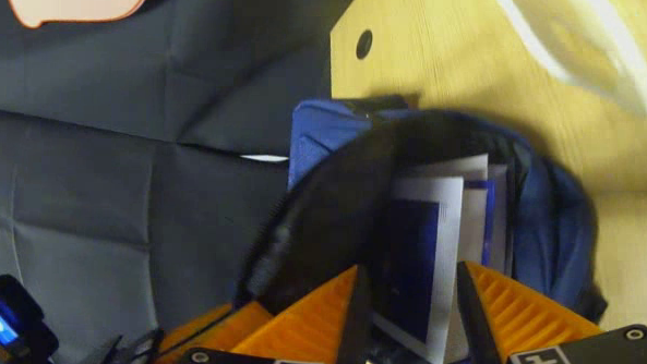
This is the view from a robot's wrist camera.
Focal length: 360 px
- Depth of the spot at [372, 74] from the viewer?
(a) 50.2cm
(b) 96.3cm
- (a)
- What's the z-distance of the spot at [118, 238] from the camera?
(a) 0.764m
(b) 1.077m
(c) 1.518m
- (a)
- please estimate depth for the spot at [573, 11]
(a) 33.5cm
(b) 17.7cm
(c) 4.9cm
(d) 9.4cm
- (b)
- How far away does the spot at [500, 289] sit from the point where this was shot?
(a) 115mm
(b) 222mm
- (a)
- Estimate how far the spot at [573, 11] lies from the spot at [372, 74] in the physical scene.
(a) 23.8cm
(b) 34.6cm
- (b)
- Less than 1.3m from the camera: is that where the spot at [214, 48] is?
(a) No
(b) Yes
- (b)
